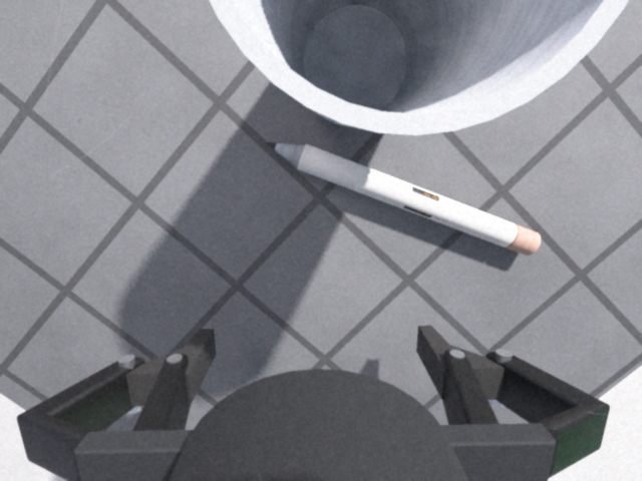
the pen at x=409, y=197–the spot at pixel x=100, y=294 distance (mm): 144
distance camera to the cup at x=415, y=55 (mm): 122
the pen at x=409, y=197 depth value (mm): 136
